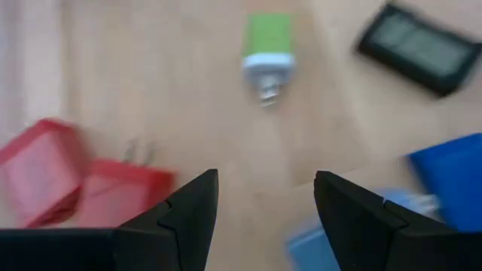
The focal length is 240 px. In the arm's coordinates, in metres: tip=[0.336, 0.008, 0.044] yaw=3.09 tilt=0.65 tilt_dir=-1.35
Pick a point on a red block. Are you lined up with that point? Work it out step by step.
Red block: at (44, 157)
Going straight down, the gripper lands at: (272, 184)
Error right in the picture ≈ -0.134 m
Error up in the picture ≈ 0.014 m
Picture right, in the arm's axes = (cos(yaw), sin(yaw)) = (cos(3.09), sin(3.09)) = (-0.999, 0.052)
Picture up, in the arm's axes = (-sin(yaw), cos(yaw)) = (-0.052, -0.999)
Move = error right * picture right + error up * picture up = -0.134 * (-0.999, 0.052) + 0.014 * (-0.052, -0.999) = (0.133, -0.021) m
New position = tip + move = (0.336, 0.008) + (0.133, -0.021) = (0.469, -0.013) m
Length of the move = sqrt(0.133^2 + (-0.021)^2) = 0.135 m
Lined up (within 0.02 m)? 0.135 >= 0.02, so no
